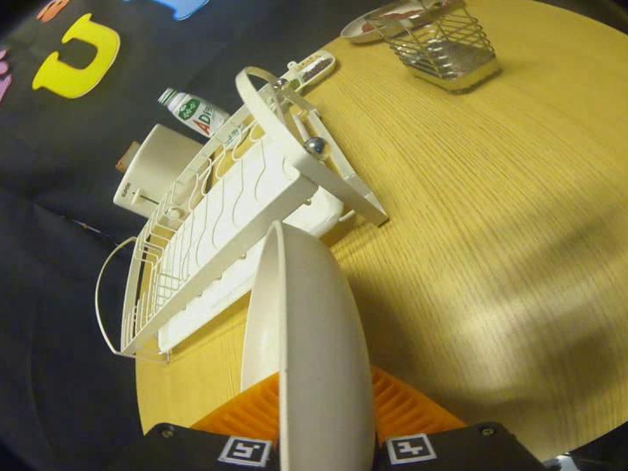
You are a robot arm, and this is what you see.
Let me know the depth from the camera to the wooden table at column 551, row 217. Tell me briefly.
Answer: I'd say 126 mm.
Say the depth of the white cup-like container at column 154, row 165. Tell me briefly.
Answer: Depth: 409 mm.
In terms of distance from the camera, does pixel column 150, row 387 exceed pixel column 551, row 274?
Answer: Yep
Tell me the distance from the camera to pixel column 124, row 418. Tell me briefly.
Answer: Roughly 527 mm from the viewpoint.
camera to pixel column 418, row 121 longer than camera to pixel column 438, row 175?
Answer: Yep
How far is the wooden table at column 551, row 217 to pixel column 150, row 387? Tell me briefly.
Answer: Looks like 584 mm.
